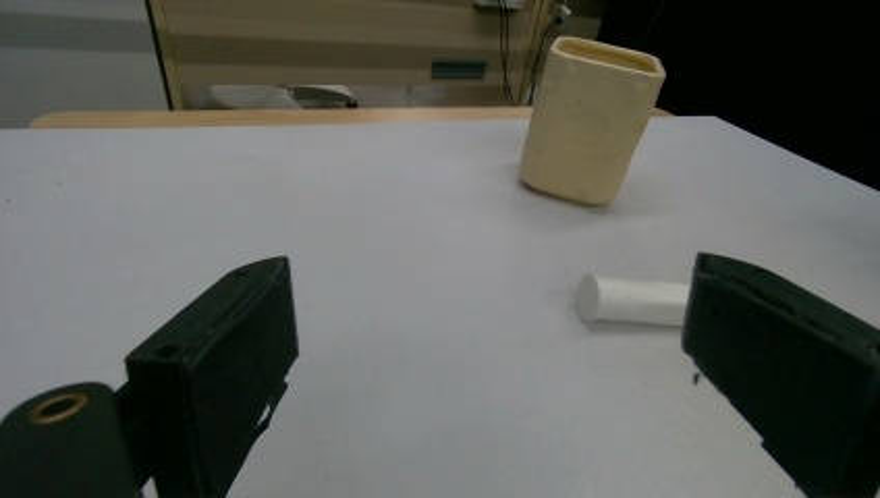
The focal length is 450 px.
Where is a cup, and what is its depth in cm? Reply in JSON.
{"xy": [590, 119], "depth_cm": 32.3}
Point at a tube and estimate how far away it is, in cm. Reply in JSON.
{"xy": [634, 301], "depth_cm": 24.7}
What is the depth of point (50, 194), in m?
0.28
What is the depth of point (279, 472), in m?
0.17
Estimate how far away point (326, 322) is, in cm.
22.9
